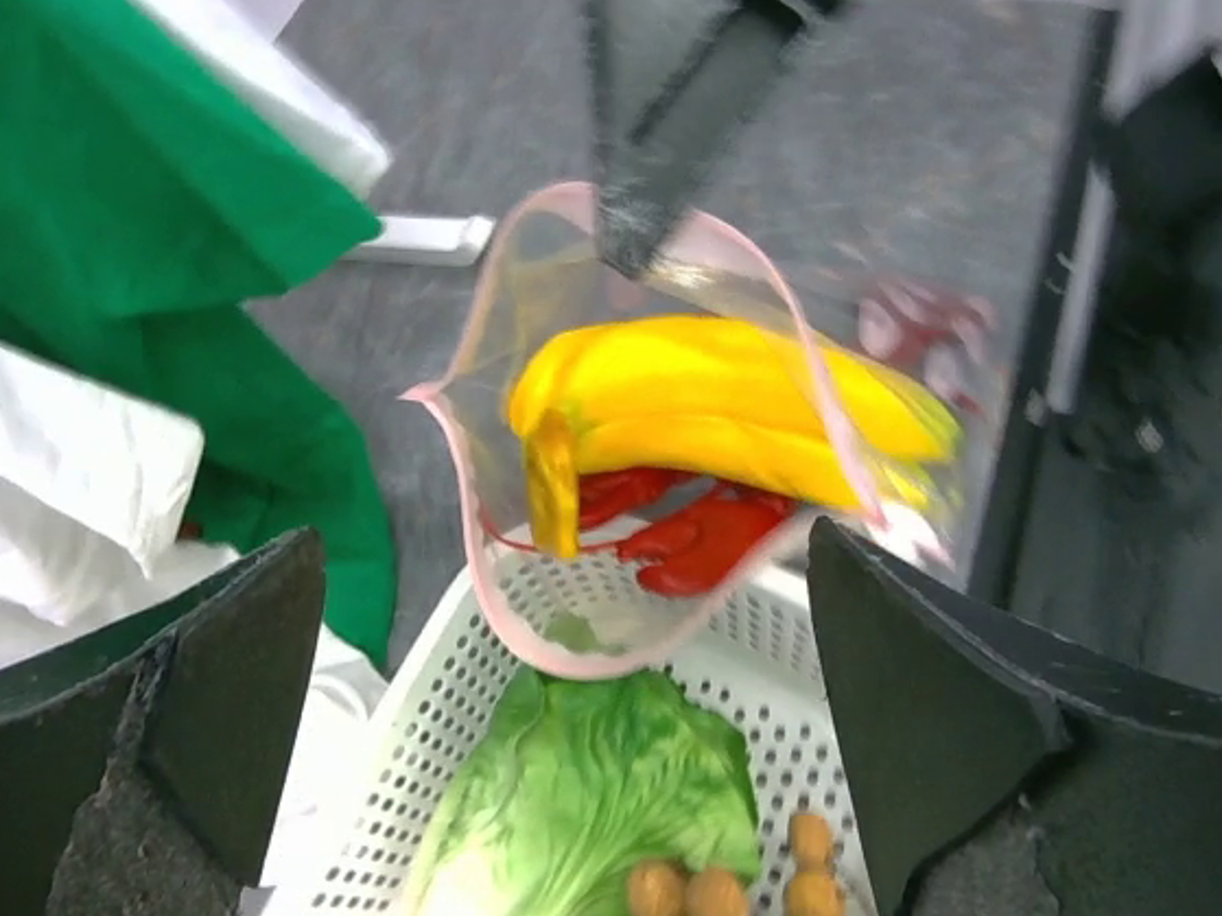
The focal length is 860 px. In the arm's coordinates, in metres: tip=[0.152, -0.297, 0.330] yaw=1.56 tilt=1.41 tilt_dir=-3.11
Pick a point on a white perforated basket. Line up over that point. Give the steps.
White perforated basket: at (748, 670)
Going straight down, the gripper lands at: (725, 770)
Gap right in the image ≈ 0.009 m
Gap up in the image ≈ 0.059 m
Image right, in the arm's axes = (cos(yaw), sin(yaw)) = (cos(1.56), sin(1.56)) = (0.011, 1.000)
Image up, in the arm's axes = (-sin(yaw), cos(yaw)) = (-1.000, 0.011)
Move = gap right · image right + gap up · image up = 0.009 · (0.011, 1.000) + 0.059 · (-1.000, 0.011) = (-0.059, 0.010) m
New position = tip + move = (0.152, -0.297) + (-0.059, 0.010) = (0.093, -0.287) m
Length of the move = √((-0.059)² + 0.010²) = 0.060 m
Lined up before moving (within 0.02 m)? 0.060 ≥ 0.02, so no
